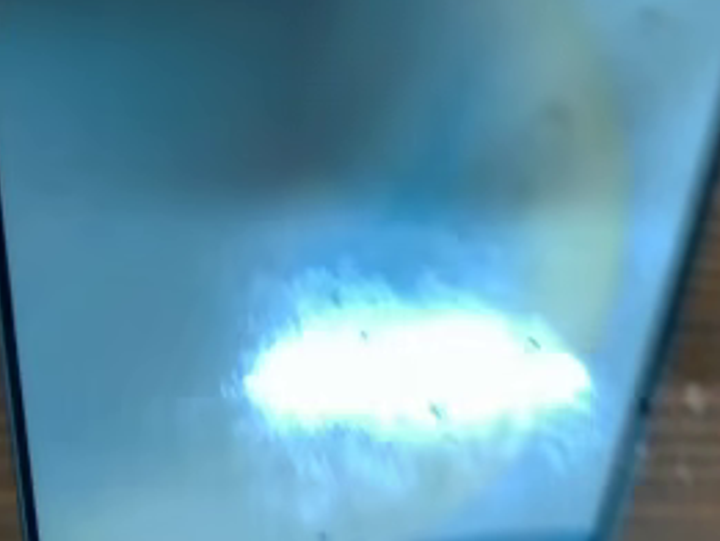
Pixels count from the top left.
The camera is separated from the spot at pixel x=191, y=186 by 100 mm.
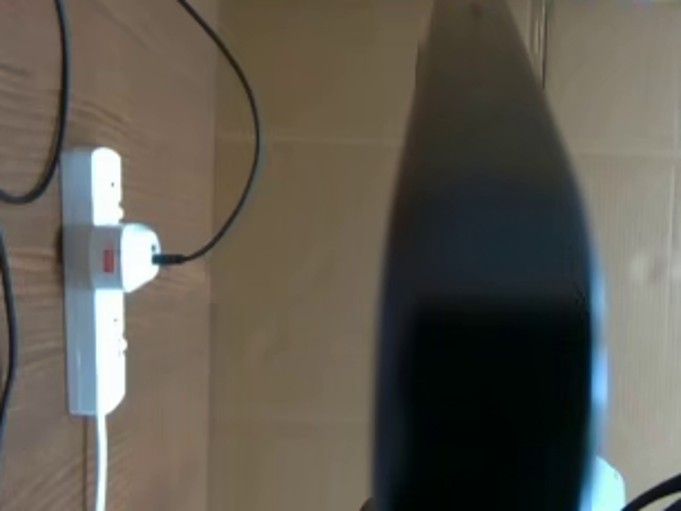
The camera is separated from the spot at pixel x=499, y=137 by 69 mm.
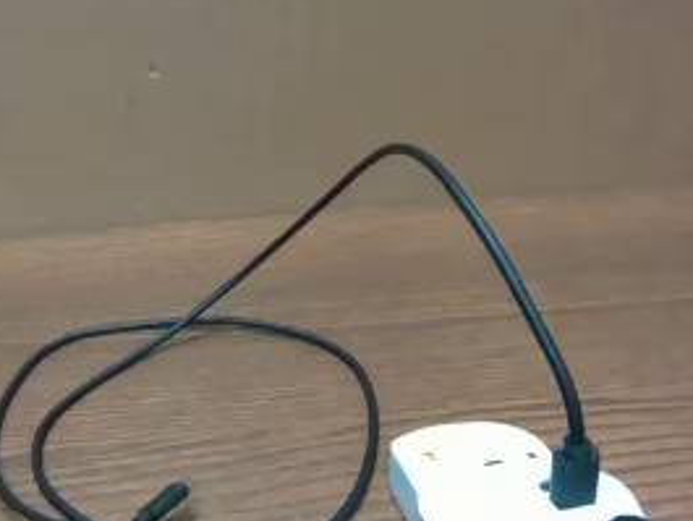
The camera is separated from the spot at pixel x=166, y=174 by 611 mm.
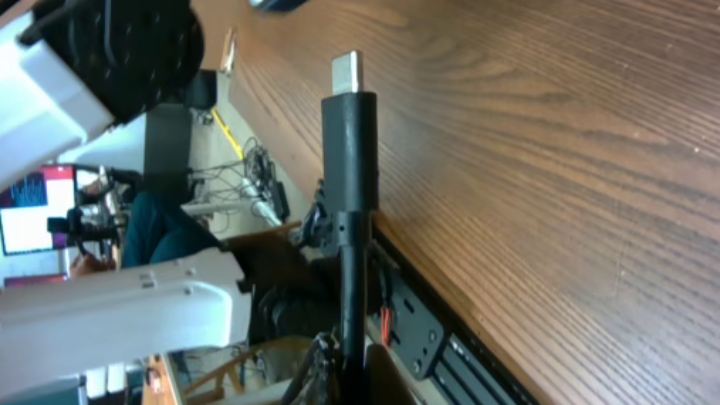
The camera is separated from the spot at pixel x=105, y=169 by 3378 mm.
